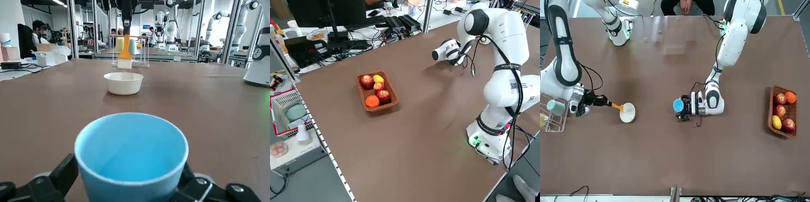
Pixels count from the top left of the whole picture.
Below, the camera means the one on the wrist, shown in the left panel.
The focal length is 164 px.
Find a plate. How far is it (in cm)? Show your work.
Location: (123, 82)
Edge pixels: (107, 83), (141, 83)
Size in the image = 141 - 107 = 34 px
True size ≈ 9.8 cm
Depth = focal length * true size / size in the image = 164 * 9.8 / 34 = 47.3 cm
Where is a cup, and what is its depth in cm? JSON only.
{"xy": [131, 156], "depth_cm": 15.6}
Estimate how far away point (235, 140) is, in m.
0.266
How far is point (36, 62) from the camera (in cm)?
105.1
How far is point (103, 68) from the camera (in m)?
0.884
